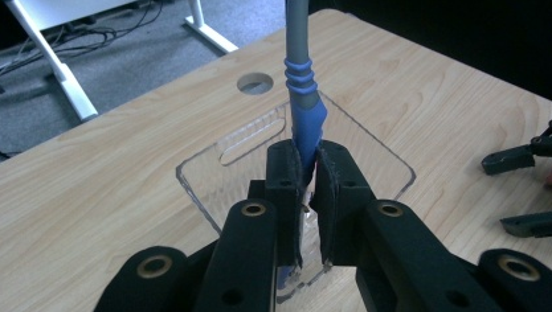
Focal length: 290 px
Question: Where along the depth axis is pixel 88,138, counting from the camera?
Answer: roughly 13.1 in

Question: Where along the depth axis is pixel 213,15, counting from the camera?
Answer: roughly 71.0 in

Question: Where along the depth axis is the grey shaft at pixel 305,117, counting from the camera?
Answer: roughly 3.6 in

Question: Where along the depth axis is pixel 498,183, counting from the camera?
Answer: roughly 11.2 in

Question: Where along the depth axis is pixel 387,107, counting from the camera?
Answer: roughly 14.0 in

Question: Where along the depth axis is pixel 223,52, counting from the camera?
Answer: roughly 60.3 in

